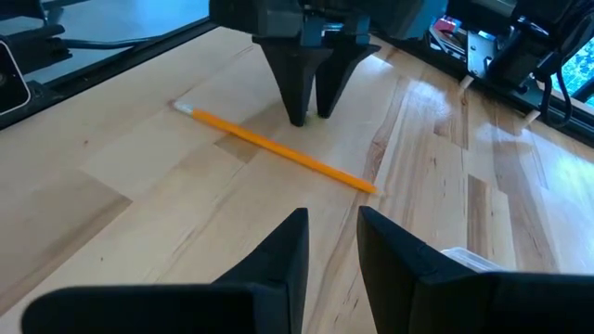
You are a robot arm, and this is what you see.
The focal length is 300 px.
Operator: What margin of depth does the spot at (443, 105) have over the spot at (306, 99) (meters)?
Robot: ~0.130 meters
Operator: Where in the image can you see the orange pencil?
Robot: (274, 147)
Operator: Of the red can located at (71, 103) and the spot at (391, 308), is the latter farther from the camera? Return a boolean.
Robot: Can't see any red can
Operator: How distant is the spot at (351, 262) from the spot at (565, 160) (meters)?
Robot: ~0.374 meters
